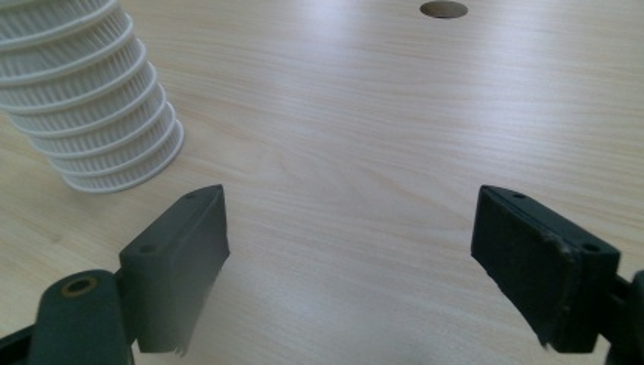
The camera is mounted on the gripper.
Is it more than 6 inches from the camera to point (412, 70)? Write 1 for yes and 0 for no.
1
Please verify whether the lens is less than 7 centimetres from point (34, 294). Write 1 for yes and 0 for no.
0
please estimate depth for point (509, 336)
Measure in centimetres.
roughly 13.0 centimetres
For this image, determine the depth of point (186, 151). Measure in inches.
roughly 8.7 inches
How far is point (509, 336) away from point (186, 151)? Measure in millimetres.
roughly 205 millimetres
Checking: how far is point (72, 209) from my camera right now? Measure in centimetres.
roughly 19.3 centimetres
